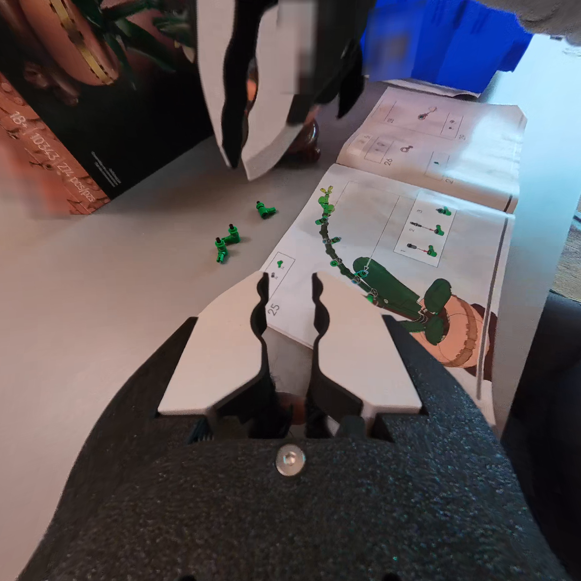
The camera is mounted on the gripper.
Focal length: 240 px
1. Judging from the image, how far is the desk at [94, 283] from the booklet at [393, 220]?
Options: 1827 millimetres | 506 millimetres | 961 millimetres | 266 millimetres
266 millimetres
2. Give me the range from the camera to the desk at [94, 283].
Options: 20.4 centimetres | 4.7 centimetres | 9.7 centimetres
20.4 centimetres
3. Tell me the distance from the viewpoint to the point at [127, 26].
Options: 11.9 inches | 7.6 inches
7.6 inches
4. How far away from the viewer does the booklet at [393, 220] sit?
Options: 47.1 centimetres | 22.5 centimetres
22.5 centimetres
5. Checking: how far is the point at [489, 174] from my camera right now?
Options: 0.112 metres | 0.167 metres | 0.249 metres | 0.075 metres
0.249 metres
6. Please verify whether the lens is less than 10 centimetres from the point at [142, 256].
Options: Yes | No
No
